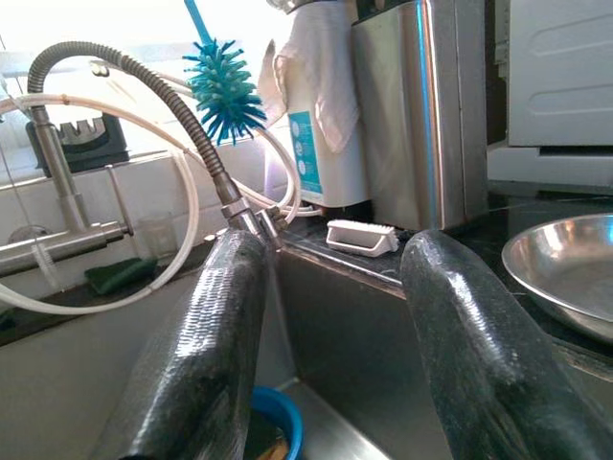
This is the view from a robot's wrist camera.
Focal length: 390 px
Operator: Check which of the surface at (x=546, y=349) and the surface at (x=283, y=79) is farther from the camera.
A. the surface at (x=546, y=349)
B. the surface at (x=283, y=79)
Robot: B
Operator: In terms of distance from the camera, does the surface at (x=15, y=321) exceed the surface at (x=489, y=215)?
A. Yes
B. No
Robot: B
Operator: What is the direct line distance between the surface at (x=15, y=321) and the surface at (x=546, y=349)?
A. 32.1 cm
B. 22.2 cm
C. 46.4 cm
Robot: C
